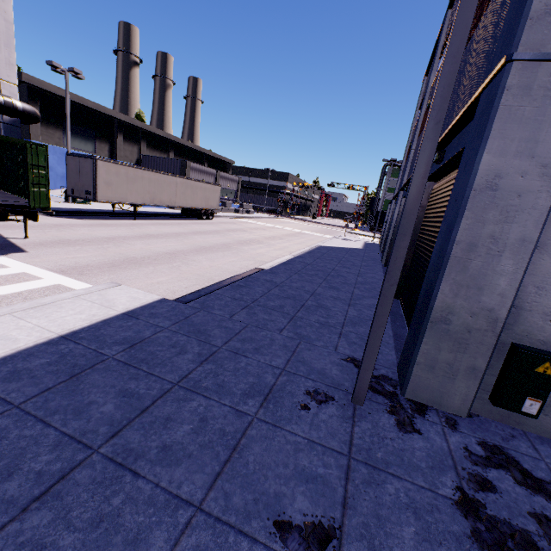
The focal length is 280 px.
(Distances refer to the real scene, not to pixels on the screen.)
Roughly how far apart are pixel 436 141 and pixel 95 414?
5185 millimetres

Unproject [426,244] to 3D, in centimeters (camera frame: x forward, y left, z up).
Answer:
(840, -461, 96)

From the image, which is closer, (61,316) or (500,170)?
(500,170)

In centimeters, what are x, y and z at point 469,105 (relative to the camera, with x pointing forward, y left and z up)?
(470, -331, 290)

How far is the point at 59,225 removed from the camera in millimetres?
15062

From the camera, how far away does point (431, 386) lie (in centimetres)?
440

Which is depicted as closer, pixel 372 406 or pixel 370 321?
pixel 372 406

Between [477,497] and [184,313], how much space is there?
5624 millimetres

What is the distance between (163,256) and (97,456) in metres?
10.2

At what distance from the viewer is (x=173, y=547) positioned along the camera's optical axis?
2.19 meters

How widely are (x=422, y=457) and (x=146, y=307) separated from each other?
576 centimetres

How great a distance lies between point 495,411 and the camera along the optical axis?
14.3 ft

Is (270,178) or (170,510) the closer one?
(170,510)

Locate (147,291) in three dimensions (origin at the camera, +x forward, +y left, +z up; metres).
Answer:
(7.94, 3.69, -0.46)

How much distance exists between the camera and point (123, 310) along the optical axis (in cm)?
598

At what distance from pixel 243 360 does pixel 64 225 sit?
15512mm

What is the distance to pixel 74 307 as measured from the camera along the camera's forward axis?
18.8 feet

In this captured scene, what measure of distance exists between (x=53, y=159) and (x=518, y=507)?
41419mm

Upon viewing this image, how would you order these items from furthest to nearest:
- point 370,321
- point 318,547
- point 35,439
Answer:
point 370,321 > point 35,439 > point 318,547

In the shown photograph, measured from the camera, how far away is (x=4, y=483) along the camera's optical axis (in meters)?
2.43

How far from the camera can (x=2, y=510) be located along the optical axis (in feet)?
7.34

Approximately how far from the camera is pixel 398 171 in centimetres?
6275

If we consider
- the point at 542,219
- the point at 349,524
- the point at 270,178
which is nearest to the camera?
the point at 349,524
